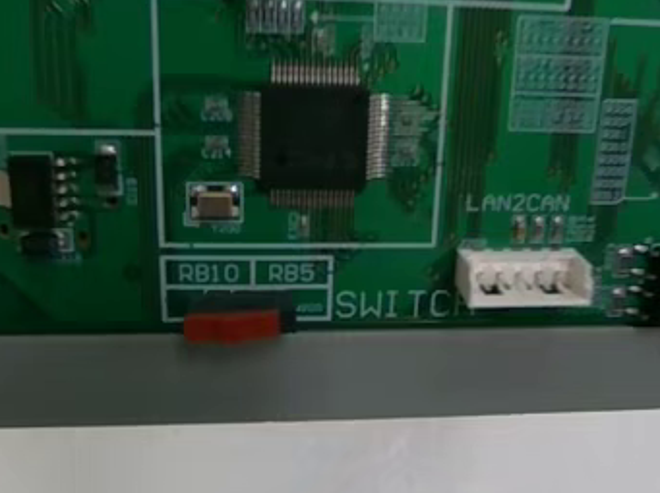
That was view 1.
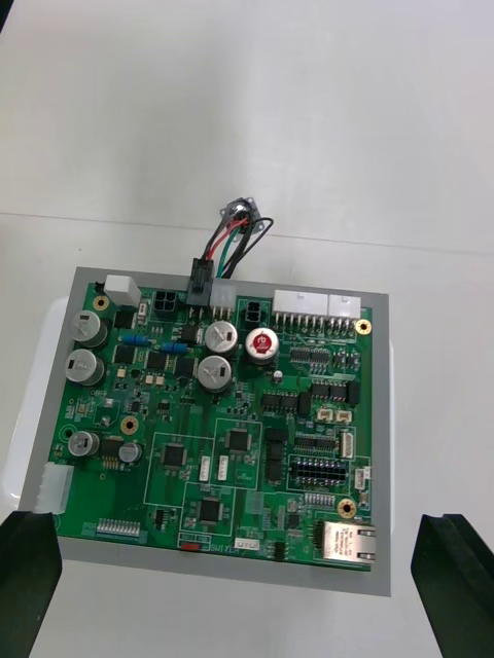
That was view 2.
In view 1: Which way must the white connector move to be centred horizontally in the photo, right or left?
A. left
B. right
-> A. left
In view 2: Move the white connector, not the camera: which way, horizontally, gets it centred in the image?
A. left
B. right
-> B. right
